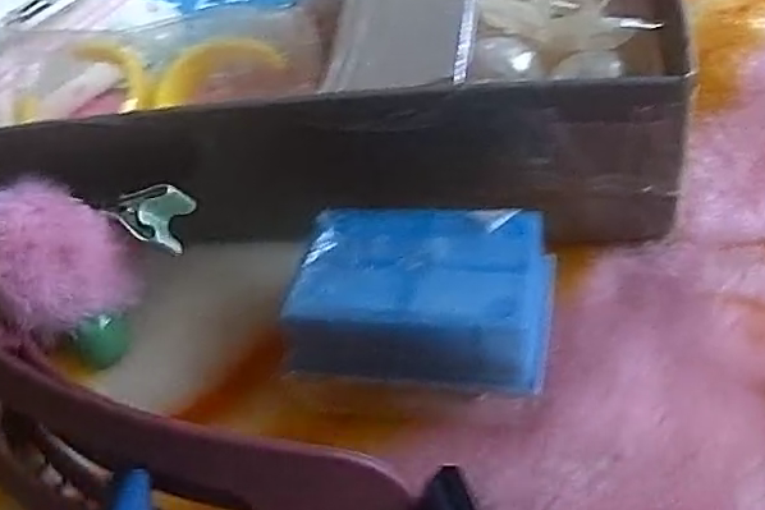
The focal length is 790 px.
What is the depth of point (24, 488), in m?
0.140
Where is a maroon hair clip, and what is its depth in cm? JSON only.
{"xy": [218, 478], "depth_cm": 11.3}
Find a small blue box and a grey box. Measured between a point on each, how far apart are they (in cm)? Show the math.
Small blue box: pixel (422, 306), depth ~ 12.3 cm
Grey box: pixel (294, 159), depth ~ 15.2 cm
Difference in the image plane ~ 3.4 cm
Depth difference = 15.2 - 12.3 = 2.9 cm
Straight-line distance = sqrt(difference in the image plane**2 + depth difference**2) = sqrt(3.4**2 + 2.9**2) = 4.5 cm
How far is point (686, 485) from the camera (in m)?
0.112
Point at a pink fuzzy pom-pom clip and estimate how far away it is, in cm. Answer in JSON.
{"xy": [51, 255], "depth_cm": 15.2}
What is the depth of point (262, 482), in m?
0.111
